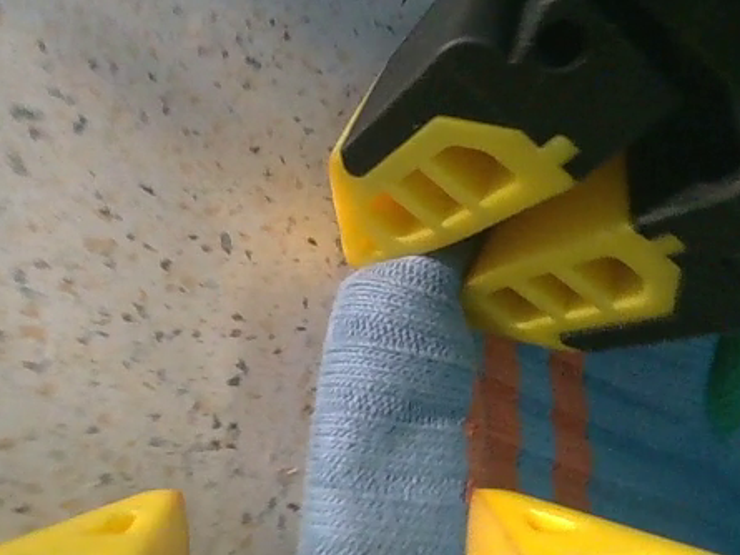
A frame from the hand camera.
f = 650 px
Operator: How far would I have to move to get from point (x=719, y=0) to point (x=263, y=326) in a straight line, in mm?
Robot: It's about 97 mm.
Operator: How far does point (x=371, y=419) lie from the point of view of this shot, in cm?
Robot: It's 11.6 cm away.
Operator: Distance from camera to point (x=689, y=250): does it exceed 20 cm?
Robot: nope
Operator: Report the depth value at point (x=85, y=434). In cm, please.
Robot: Close to 11.2 cm.
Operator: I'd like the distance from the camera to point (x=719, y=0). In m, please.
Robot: Estimated at 0.066 m.
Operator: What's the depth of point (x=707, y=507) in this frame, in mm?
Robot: It's about 161 mm away.
